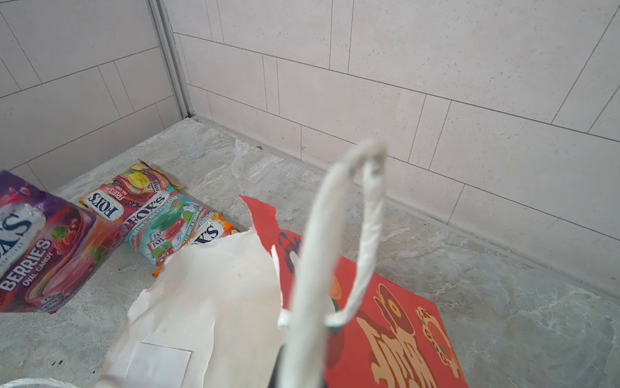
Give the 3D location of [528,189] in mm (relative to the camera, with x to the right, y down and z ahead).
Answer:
(323, -6, 451)

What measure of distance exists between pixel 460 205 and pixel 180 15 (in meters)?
0.71

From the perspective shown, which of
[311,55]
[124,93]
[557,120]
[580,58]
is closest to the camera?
[580,58]

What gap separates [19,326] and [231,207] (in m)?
0.34

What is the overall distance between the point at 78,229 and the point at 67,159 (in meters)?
0.50

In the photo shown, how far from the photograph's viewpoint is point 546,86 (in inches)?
14.83

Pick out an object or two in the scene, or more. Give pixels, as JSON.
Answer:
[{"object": "bag", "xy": [391, 341]}]

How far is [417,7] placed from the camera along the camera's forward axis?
1.329 feet

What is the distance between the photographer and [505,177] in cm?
46.0

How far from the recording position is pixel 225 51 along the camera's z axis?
25.52 inches

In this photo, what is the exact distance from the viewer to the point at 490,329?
0.40 metres

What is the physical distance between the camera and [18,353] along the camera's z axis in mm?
365

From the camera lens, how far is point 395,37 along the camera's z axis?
0.44 meters

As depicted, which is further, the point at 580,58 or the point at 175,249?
the point at 175,249

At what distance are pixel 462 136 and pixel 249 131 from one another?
0.49 metres

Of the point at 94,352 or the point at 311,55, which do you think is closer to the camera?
the point at 94,352

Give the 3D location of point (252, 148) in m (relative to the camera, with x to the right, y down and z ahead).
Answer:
(-0.142, -0.101, 0.695)

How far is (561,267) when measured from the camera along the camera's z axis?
483 millimetres
